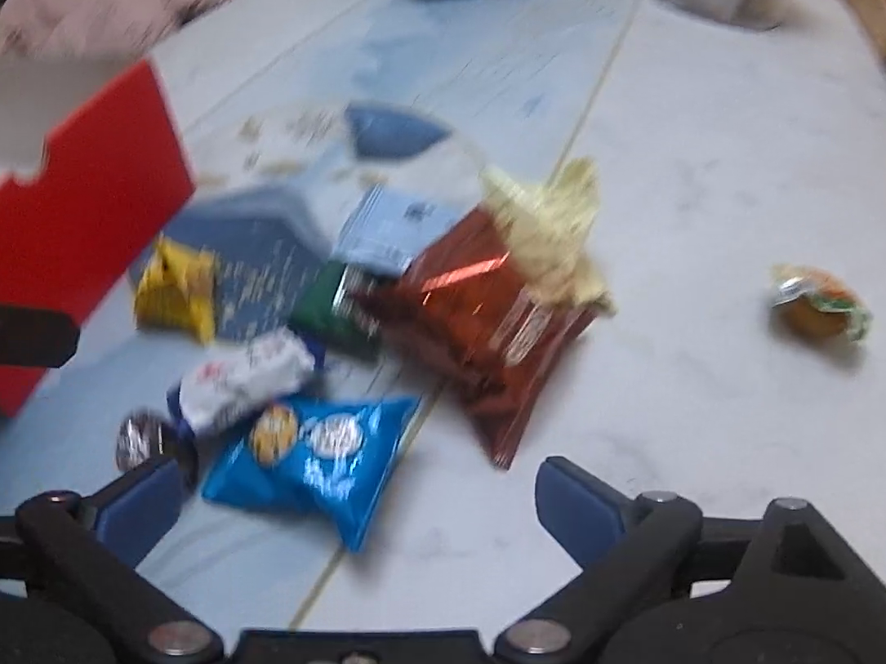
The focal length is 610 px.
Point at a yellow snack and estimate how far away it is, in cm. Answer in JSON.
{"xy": [176, 290], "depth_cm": 30.0}
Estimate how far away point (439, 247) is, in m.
0.270
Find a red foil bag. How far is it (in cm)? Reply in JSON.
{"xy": [462, 312], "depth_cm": 24.0}
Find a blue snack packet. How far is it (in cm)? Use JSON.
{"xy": [308, 456], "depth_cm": 22.9}
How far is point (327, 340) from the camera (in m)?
0.308
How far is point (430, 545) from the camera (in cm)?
23.3
